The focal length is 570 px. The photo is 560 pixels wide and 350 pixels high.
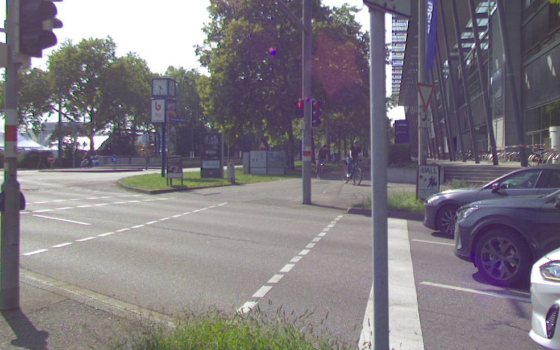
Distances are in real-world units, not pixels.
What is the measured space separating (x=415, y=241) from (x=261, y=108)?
99.3 ft

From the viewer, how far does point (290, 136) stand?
44814 millimetres

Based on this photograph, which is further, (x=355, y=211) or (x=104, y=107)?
(x=104, y=107)

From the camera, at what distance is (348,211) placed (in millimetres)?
16263

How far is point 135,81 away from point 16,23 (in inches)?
3025

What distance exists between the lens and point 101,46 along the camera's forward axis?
79.4 metres

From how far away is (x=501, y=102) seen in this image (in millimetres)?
51331

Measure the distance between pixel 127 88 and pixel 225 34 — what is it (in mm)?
40479

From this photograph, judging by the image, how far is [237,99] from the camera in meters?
40.4

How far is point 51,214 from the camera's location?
15.5m

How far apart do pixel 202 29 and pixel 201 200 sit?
2589 cm

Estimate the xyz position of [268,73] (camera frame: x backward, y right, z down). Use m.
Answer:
(-39.20, -0.79, -6.83)

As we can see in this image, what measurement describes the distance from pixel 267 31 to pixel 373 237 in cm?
2899

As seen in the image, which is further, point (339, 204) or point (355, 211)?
point (339, 204)

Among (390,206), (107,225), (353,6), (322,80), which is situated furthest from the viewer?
(322,80)

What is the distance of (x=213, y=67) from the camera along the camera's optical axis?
42.2 m

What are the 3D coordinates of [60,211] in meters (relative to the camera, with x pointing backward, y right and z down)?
(-16.42, -5.98, 0.95)

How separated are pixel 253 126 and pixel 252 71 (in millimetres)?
7517

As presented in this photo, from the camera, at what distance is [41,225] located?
43.3 feet

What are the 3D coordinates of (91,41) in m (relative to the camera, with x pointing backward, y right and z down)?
(-81.46, -26.00, -18.17)

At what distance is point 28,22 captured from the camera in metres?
5.43

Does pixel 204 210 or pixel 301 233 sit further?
pixel 204 210

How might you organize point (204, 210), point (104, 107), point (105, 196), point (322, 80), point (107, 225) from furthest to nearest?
point (104, 107)
point (322, 80)
point (105, 196)
point (204, 210)
point (107, 225)
